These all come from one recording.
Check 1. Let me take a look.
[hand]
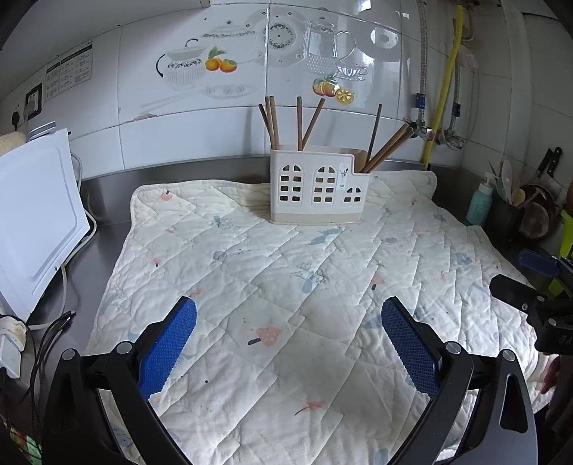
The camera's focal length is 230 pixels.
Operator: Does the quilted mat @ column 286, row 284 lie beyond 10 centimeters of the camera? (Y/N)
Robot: Y
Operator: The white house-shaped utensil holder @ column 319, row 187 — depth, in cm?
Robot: 41.1 centimeters
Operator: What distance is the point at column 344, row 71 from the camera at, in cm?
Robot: 41.0 centimeters
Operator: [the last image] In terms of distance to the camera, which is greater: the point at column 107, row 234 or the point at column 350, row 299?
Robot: the point at column 107, row 234
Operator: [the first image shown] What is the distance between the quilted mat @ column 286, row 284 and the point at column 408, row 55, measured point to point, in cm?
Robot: 61.8 centimeters
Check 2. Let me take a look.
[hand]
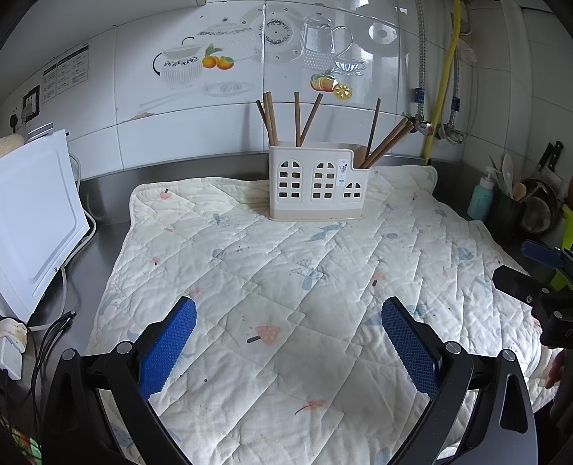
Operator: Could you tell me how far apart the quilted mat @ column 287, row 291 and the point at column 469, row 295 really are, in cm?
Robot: 27.8 centimeters
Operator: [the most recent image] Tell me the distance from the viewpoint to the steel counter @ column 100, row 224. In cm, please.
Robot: 43.9 centimeters
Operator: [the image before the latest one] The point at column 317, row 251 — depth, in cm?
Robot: 37.0 centimeters
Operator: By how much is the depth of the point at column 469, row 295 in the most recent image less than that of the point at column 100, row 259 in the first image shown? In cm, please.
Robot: 8.1 centimeters
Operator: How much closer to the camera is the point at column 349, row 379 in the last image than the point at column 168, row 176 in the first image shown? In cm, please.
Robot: 25.6 centimeters
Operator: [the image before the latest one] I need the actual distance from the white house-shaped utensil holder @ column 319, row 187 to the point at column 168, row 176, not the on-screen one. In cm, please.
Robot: 31.6 centimeters
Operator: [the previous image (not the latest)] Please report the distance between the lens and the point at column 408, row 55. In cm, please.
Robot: 39.5 centimeters
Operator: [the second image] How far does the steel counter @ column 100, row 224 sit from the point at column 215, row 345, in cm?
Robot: 47.5 centimeters
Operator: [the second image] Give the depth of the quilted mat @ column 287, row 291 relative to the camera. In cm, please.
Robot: 28.4 centimeters
